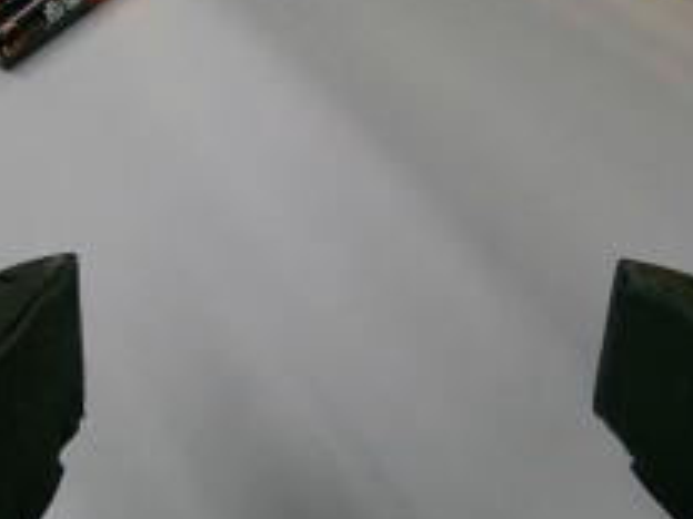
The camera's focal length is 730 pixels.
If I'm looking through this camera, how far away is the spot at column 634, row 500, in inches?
5.8 in
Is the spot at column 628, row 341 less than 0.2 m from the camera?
yes
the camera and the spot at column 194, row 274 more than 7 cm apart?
yes
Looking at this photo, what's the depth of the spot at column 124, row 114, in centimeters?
19.5 cm
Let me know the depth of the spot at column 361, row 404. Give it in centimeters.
15.5 cm
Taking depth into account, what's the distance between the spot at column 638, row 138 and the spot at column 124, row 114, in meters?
0.137 m
